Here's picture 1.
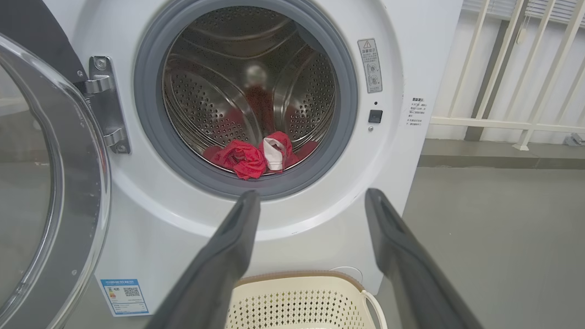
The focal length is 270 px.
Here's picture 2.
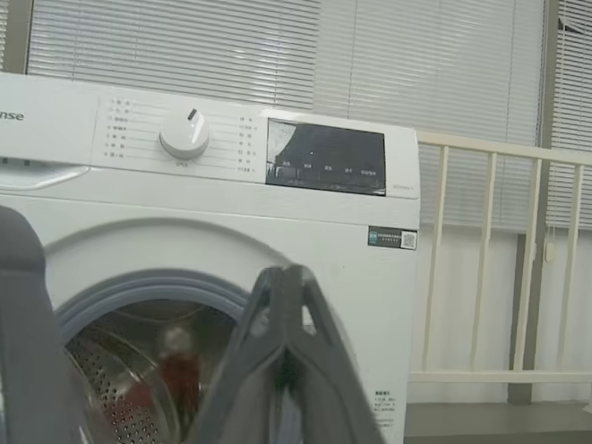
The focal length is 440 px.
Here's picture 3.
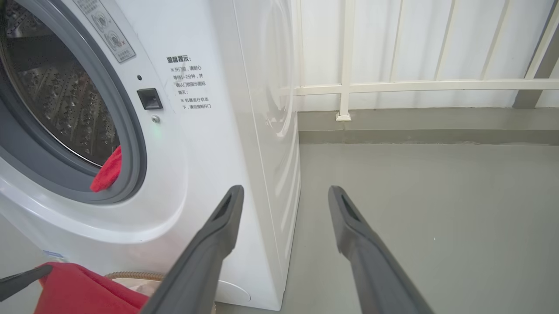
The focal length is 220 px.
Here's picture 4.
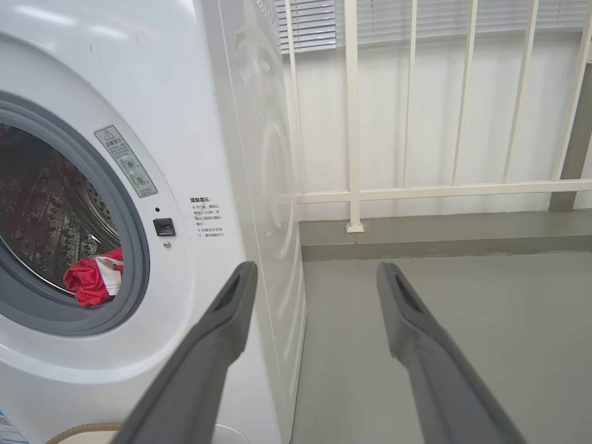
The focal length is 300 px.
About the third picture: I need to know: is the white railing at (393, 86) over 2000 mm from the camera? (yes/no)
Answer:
no
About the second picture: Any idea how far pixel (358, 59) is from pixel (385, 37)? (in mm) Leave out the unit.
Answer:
157
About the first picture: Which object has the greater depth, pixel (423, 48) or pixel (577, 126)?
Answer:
pixel (577, 126)
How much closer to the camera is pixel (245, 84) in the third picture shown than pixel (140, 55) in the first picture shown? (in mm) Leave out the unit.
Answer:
159
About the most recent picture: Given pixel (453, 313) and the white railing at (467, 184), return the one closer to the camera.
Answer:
pixel (453, 313)
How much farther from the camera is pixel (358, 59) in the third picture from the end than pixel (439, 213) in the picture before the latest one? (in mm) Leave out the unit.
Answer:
1085
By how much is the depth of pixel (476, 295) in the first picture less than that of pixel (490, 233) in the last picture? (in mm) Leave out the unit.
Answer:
509
